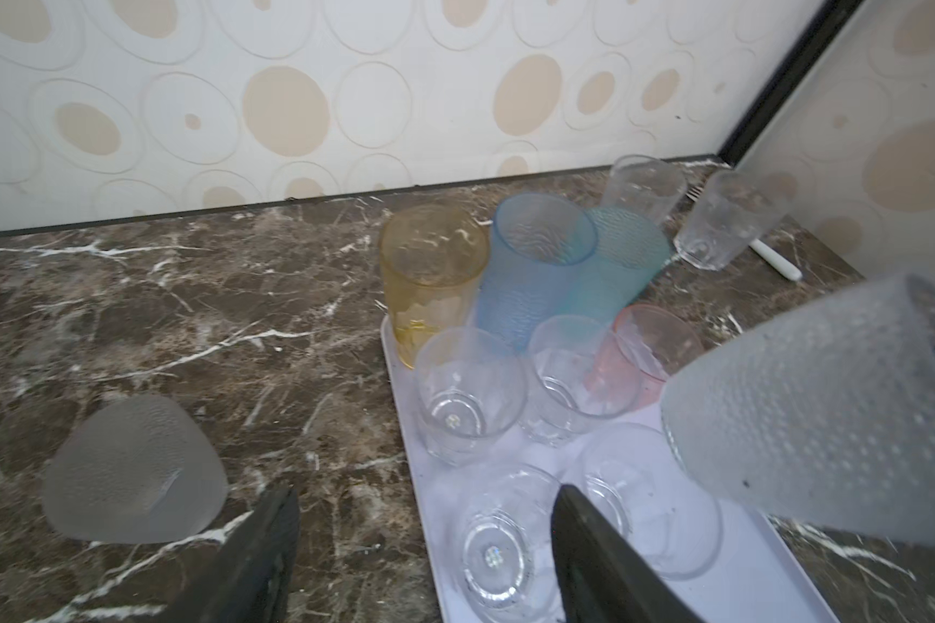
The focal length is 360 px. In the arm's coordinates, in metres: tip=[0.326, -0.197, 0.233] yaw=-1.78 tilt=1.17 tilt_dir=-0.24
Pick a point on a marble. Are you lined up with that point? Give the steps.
Marble: pixel (219, 310)
Going straight down, the gripper lands at: (397, 591)
Offset right in the image ≈ -0.203 m
Offset up in the image ≈ 0.233 m
Image right, in the arm's axes = (cos(yaw), sin(yaw)) = (cos(-1.78), sin(-1.78)) = (-0.208, -0.978)
Image up, in the arm's axes = (-sin(yaw), cos(yaw)) = (0.978, -0.208)
Move = offset right × image right + offset up × image up = -0.203 × (-0.208, -0.978) + 0.233 × (0.978, -0.208) = (0.270, 0.150) m
Target = tip + move = (0.326, -0.197) + (0.270, 0.150) = (0.596, -0.047) m
Distance to move = √(0.270² + 0.150²) = 0.309 m
Lined up (within 0.02 m)? 0.309 ≥ 0.02, so no
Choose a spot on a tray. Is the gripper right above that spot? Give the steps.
Tray: pixel (757, 590)
Going straight down, the gripper lands at: (397, 591)
Offset right in the image ≈ 0.269 m
Offset up in the image ≈ -0.001 m
Image right, in the arm's axes = (cos(yaw), sin(yaw)) = (cos(-1.78), sin(-1.78)) = (-0.208, -0.978)
Image up, in the arm's axes = (-sin(yaw), cos(yaw)) = (0.978, -0.208)
Move = offset right × image right + offset up × image up = 0.269 × (-0.208, -0.978) + (-0.001) × (0.978, -0.208) = (-0.057, -0.263) m
Target = tip + move = (0.326, -0.197) + (-0.057, -0.263) = (0.269, -0.460) m
Distance to move = √((-0.057)² + (-0.263)²) = 0.269 m
Lined up (within 0.02 m)? 0.269 ≥ 0.02, so no
